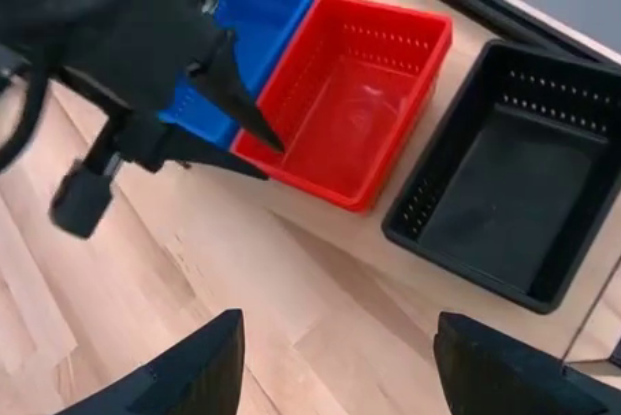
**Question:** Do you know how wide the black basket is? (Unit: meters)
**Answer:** 0.117

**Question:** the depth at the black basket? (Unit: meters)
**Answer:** 0.329

